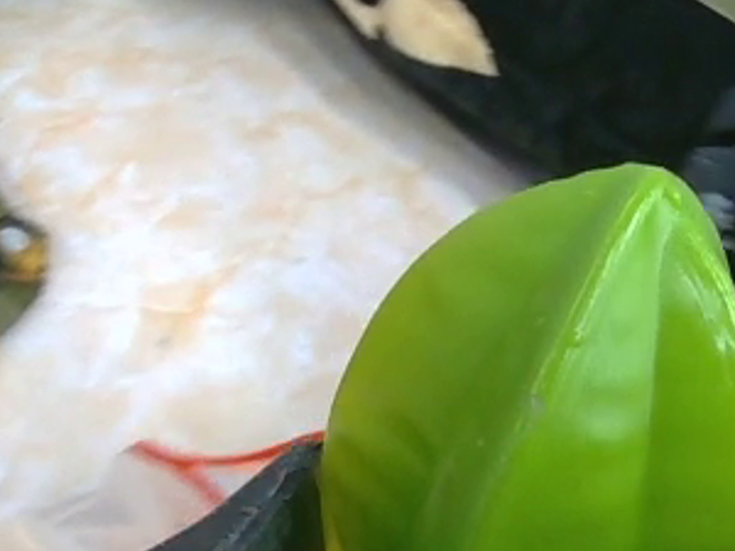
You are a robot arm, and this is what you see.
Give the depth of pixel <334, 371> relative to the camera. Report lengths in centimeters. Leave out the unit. 48.5
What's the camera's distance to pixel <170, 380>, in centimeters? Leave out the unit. 46.2
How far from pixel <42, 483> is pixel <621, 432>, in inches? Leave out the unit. 14.6
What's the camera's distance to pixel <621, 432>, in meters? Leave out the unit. 0.091
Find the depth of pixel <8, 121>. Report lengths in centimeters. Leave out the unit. 52.7
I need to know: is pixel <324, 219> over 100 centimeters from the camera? No.
